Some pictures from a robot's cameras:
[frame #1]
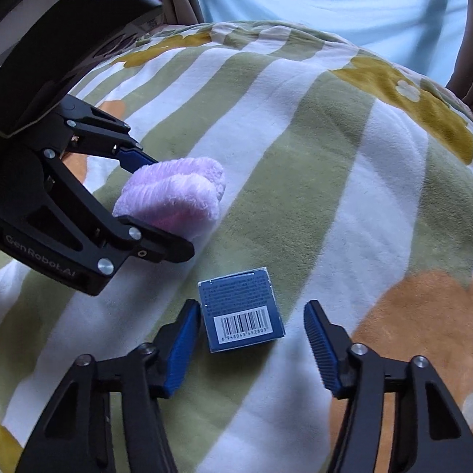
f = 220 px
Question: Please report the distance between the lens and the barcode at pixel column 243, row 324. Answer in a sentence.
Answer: The depth of the barcode at pixel column 243, row 324 is 4.0 inches.

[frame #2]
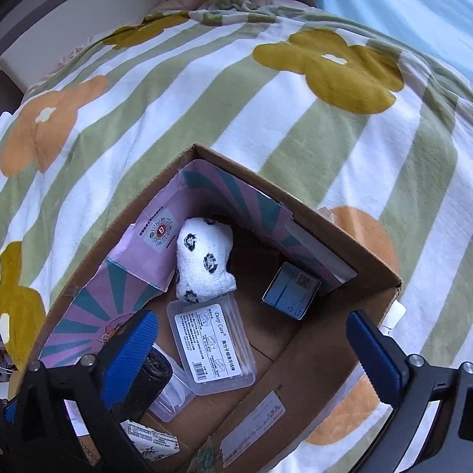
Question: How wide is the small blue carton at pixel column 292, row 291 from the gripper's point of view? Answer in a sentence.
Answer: The small blue carton at pixel column 292, row 291 is approximately 1.4 inches in width.

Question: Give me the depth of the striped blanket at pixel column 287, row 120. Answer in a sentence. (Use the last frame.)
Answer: Along the camera's viewing axis, the striped blanket at pixel column 287, row 120 is 9.0 inches out.

